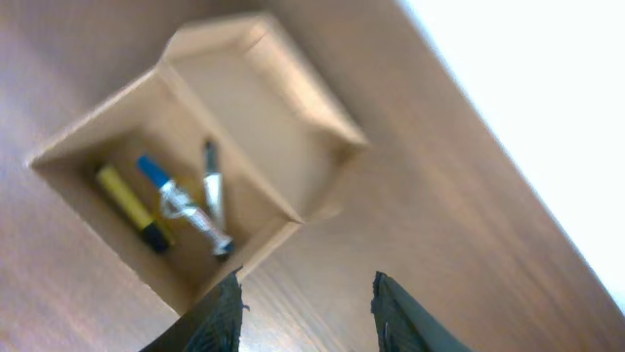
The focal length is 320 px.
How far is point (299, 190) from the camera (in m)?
0.35
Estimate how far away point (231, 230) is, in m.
0.40
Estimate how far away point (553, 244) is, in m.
0.54
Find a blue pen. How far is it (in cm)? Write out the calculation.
Position in the image: (177, 197)
Opposite edges: (137, 163), (227, 254)
Size in pixels = sqrt((227 - 137)^2 + (254 - 163)^2) = 128 px
True size ≈ 15.1 cm
Depth = focal length * true size / size in pixels = 320 * 15.1 / 128 = 37.8 cm
